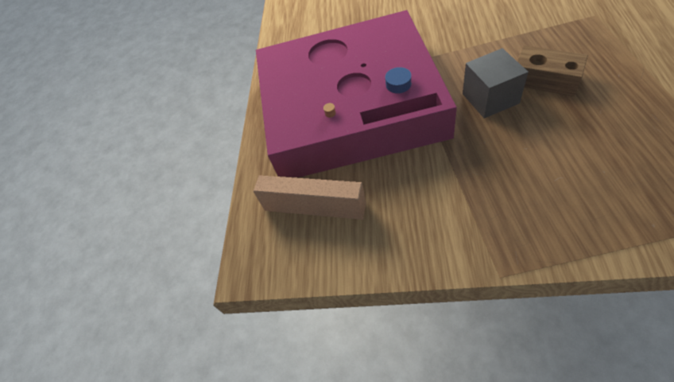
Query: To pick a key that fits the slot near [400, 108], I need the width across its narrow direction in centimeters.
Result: 2
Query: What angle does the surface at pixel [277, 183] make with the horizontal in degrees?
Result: 0
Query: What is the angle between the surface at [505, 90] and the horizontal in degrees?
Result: 90
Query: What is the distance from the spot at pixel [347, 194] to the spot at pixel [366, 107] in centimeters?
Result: 10
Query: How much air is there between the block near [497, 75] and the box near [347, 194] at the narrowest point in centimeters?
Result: 16
